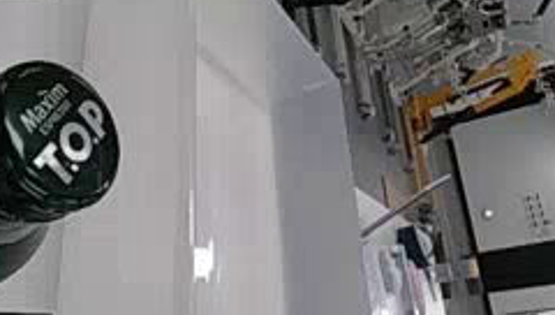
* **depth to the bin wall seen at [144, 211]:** 9.7 in.
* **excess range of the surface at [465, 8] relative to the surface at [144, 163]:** 133.0 in.
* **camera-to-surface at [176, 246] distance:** 9.0 in.
